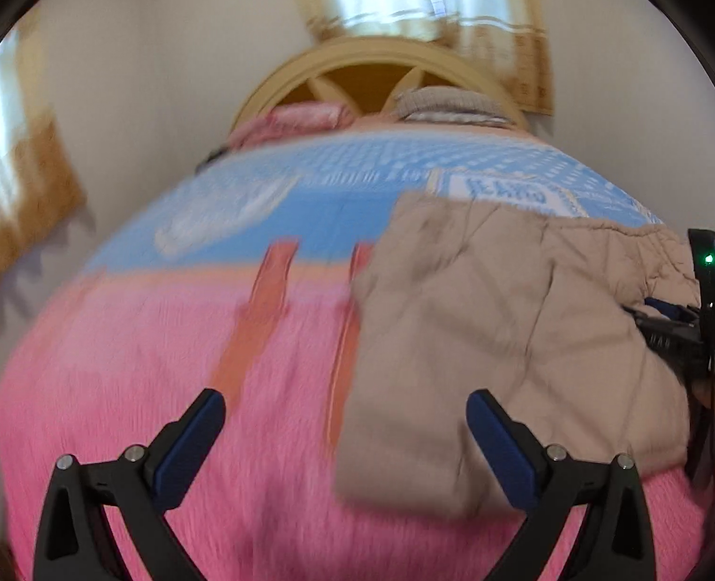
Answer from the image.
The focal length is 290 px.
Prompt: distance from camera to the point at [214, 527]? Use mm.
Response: 120 millimeters.

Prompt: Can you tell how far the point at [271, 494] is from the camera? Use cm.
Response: 14.2 centimeters.

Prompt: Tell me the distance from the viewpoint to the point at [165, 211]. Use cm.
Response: 65.5 centimeters.

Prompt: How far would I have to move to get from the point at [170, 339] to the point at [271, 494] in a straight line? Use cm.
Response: 20.8 centimeters.

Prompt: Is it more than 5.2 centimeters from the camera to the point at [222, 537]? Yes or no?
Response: Yes.

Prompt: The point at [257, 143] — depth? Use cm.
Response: 115.2 centimeters.

